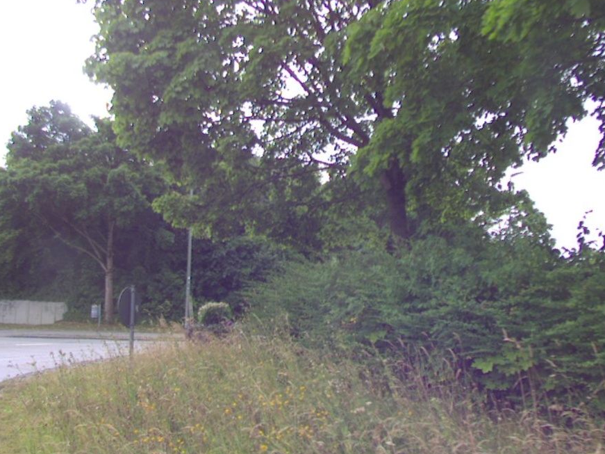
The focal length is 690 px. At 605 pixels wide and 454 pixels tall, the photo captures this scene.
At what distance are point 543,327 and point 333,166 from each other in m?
7.80

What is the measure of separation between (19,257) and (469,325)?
3052 centimetres

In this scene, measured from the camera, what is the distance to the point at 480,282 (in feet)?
18.7

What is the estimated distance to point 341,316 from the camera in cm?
667

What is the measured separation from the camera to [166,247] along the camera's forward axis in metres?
32.2

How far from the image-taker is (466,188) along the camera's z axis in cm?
1389

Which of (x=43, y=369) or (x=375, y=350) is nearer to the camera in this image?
(x=375, y=350)

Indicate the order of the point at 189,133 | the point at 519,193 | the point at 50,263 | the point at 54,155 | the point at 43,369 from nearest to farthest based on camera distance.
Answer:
the point at 189,133
the point at 43,369
the point at 519,193
the point at 54,155
the point at 50,263

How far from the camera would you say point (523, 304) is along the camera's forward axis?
547cm

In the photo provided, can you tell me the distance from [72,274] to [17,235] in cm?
297

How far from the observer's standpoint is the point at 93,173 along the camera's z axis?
1057 inches

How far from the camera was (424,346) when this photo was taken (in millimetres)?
6155

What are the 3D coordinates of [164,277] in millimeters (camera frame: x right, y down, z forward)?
(-6153, 2159, 30523)

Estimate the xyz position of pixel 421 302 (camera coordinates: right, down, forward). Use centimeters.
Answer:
(103, 63, 607)

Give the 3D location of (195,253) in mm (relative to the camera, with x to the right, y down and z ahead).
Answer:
(-5042, 1203, 32156)

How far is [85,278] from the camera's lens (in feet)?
101

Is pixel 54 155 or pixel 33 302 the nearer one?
pixel 54 155

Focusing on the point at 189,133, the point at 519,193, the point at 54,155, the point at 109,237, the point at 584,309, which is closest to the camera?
the point at 584,309

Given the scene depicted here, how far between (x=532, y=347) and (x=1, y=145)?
2773cm

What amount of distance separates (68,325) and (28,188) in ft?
25.3

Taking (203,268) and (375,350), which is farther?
(203,268)

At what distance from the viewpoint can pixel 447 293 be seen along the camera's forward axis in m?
5.84

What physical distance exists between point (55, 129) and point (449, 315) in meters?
25.9
